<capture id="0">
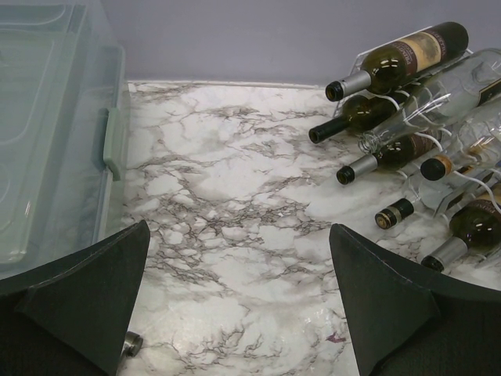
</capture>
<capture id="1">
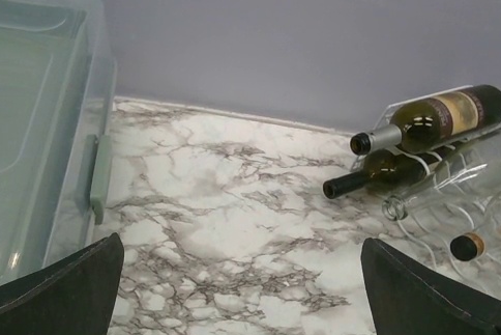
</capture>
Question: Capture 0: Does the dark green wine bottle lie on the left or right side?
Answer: right

